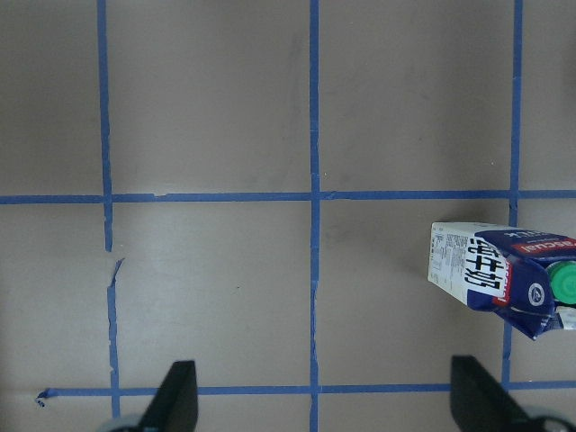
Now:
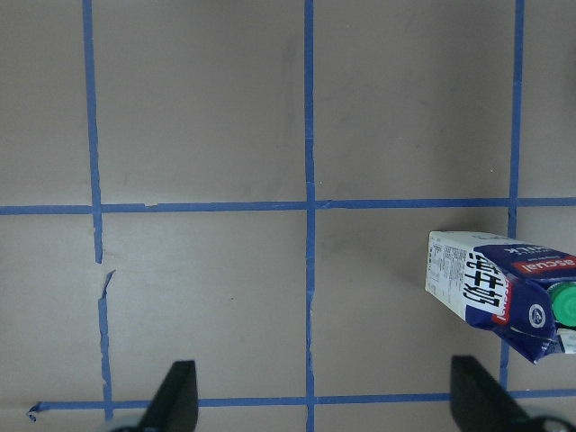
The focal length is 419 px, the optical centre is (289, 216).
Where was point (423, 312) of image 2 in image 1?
[426, 302]
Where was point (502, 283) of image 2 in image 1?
[502, 265]
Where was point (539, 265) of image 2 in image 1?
[538, 246]
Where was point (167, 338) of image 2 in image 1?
[174, 326]
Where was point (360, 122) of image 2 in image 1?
[364, 116]
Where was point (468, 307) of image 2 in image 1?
[469, 291]
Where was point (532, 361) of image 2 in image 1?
[532, 337]
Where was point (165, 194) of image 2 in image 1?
[174, 185]
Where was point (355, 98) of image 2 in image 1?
[359, 92]
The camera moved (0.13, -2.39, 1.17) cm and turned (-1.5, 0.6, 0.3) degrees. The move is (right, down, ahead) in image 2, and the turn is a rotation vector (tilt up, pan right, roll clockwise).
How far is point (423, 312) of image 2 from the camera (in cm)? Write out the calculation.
In image 1: (426, 302)
Lens distortion: small
With the camera's turn undone = (426, 302) rotated by (1.5, -0.6, -0.3) degrees = (421, 290)
Shift in y = 290 − 312 = -22 px
Pixels from centre = 290 − 216 = 74 px
Depth = (focal length × move down − pixels from centre × move ahead) / shift = (419 × (-2.39) − 74 × 1.17) / (-22) = (-1001.41 − 86.58) / (-22) = -1087.99 / (-22) = 49.5 cm
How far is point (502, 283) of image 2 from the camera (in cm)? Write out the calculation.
In image 1: (502, 265)
Lens distortion: small
With the camera's turn undone = (502, 265) rotated by (1.5, -0.6, -0.3) degrees = (496, 253)
Shift in y = 253 − 283 = -30 px
Pixels from centre = 253 − 216 = 37 px
Depth = (focal length × move down − pixels from centre × move ahead) / shift = (419 × (-2.39) − 37 × 1.17) / (-30) = (-1001.41 − 43.29) / (-30) = -1044.7 / (-30) = 34.8 cm
